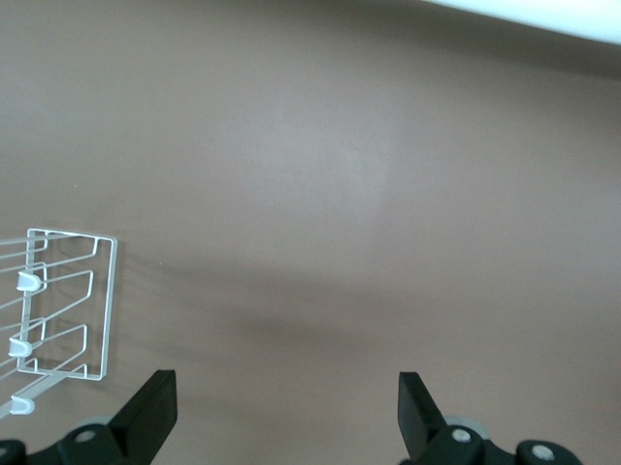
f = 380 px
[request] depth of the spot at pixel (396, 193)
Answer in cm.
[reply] about 57.7 cm
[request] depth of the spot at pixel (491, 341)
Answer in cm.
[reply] about 59.5 cm
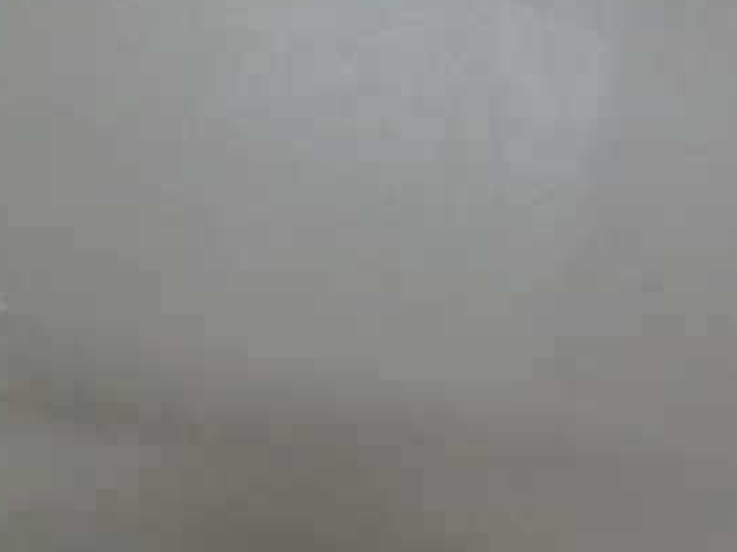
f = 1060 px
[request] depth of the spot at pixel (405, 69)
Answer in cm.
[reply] about 60.2 cm
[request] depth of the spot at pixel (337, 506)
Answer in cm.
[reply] about 62.3 cm
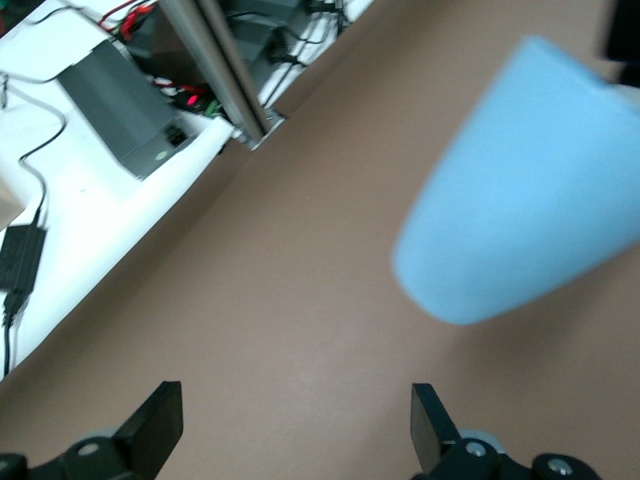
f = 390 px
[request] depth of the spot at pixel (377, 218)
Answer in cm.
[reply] about 53.8 cm
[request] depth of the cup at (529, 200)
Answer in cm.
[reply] about 15.2 cm
